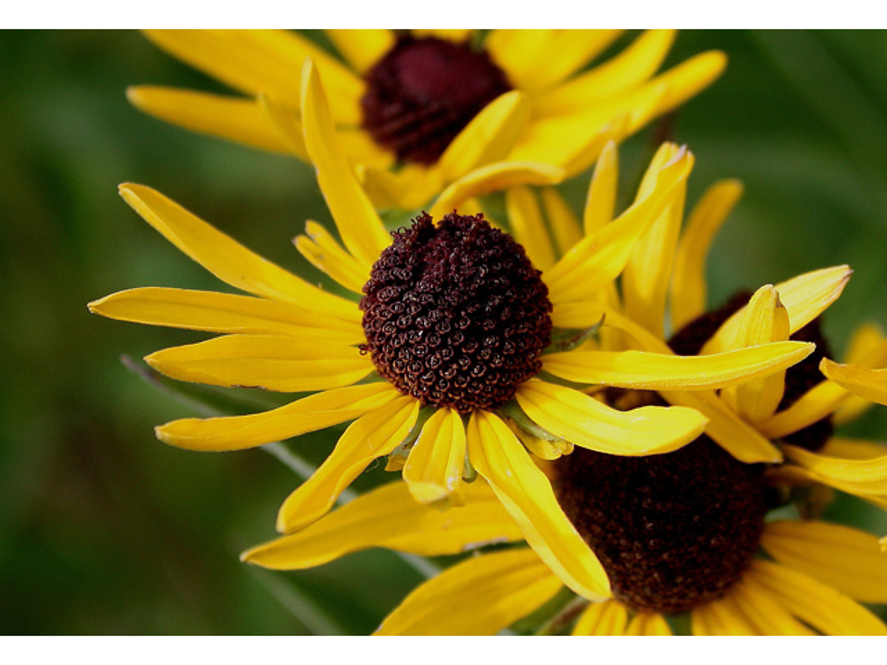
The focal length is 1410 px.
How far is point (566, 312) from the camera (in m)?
0.117
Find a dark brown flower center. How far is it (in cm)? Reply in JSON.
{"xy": [665, 520], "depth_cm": 11.9}
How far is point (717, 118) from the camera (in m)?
0.202
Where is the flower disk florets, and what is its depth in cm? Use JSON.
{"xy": [456, 313], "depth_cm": 11.3}
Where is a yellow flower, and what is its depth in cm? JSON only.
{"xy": [423, 351], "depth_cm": 11.2}
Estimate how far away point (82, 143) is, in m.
0.201
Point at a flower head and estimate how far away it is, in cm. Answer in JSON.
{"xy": [433, 97], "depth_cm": 15.4}
